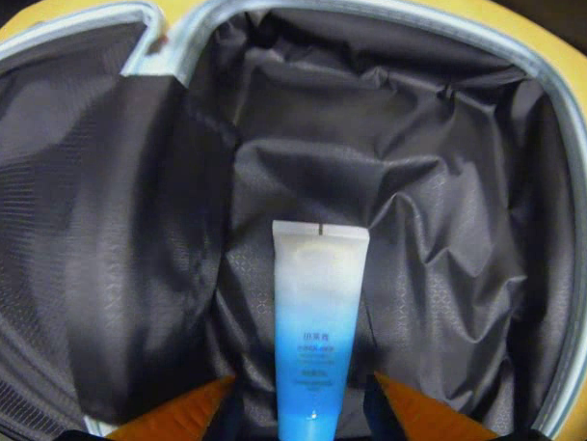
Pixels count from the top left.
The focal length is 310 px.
> I need to know: is point column 489, row 157 nearer the camera than point column 92, row 325 is? Write 1 for yes and 0 for no.
0
> i need the depth for point column 313, row 136
A rough figure will do.
169 millimetres
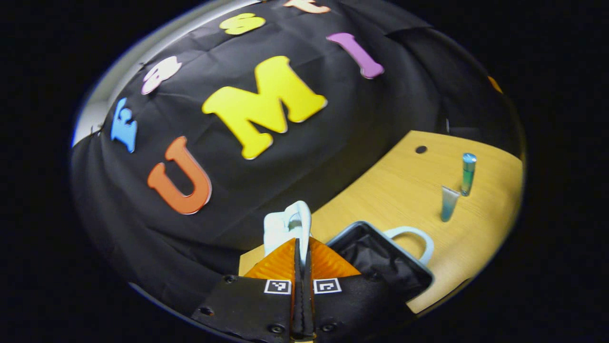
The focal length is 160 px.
> I need to know: is point column 226, row 121 nearer the camera than point column 357, row 130 is? Write 1 for yes and 0 for no.
1
> i need the depth for point column 352, row 195
A rough figure will do.
569 millimetres
